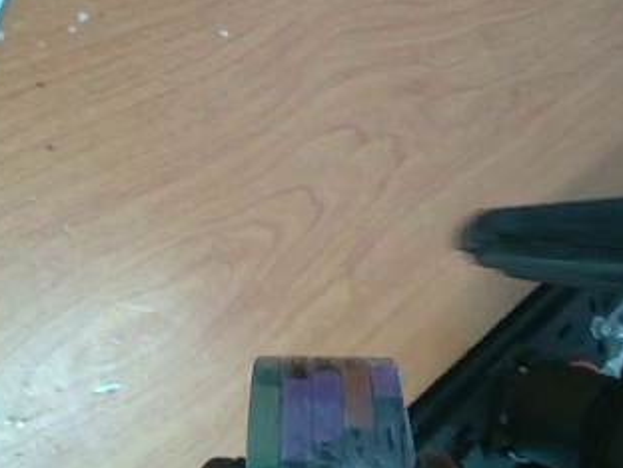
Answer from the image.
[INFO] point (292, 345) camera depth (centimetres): 37.8
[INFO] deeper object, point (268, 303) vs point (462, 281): point (462, 281)
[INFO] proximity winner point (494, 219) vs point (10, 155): point (494, 219)
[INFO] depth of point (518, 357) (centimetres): 48.1
